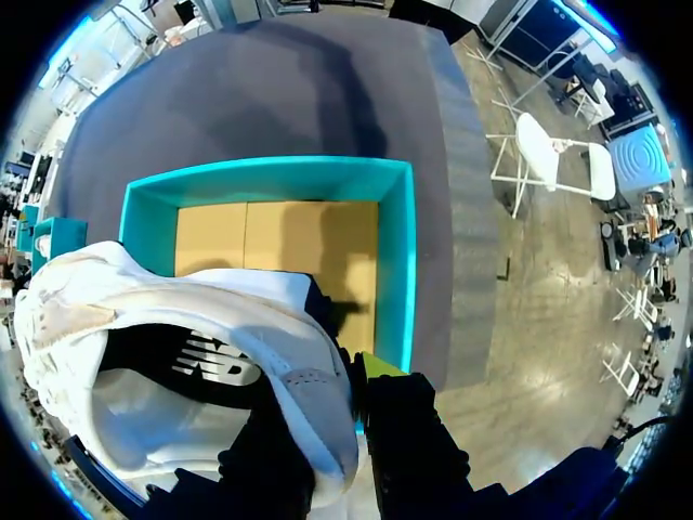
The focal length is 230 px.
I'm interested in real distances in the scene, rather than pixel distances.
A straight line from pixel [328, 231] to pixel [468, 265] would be 0.249 m long.
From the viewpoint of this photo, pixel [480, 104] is 1.172 m away.
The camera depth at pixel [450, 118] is 0.364 m.
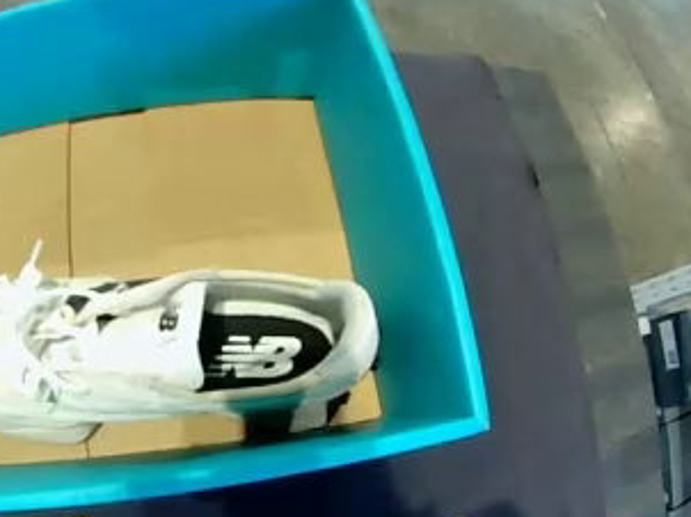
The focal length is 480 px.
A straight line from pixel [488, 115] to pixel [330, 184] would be 0.202 m long.
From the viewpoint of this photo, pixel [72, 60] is 0.289 m away.
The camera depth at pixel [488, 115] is 0.471 m.
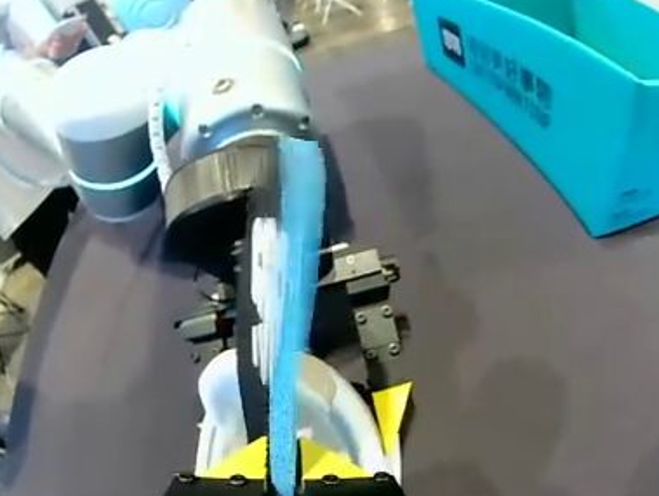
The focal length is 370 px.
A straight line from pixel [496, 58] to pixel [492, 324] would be 0.246 m long.
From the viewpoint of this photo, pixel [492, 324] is 0.224 m away.
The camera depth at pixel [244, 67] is 0.224 m.
